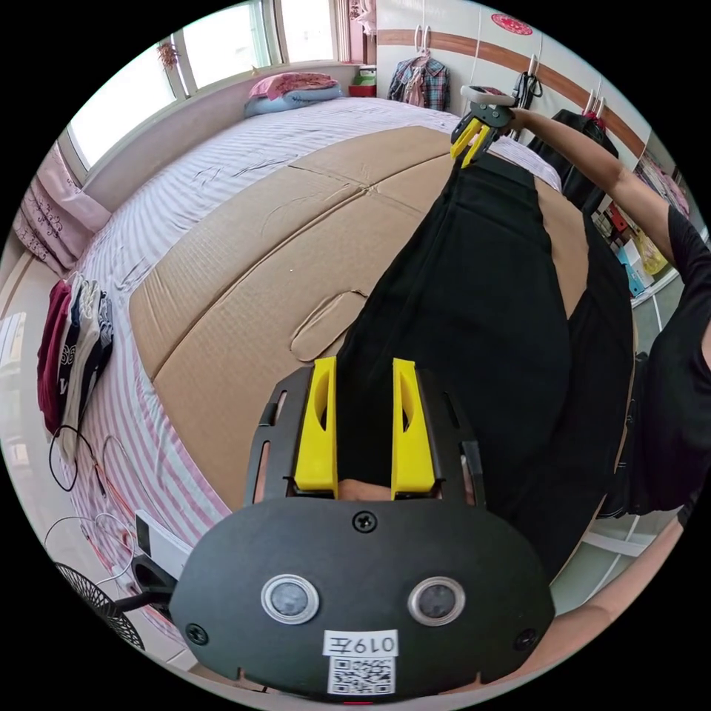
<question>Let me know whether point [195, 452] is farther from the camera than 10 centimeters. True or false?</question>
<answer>true</answer>
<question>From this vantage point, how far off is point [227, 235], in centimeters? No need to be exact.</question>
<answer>33 centimeters</answer>
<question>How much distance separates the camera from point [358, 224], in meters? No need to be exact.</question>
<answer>0.32 meters</answer>
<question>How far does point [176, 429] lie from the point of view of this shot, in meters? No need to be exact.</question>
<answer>0.23 meters</answer>
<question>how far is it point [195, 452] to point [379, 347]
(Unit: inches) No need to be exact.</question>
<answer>12 inches</answer>
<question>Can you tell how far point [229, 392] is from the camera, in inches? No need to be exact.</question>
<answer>10 inches</answer>
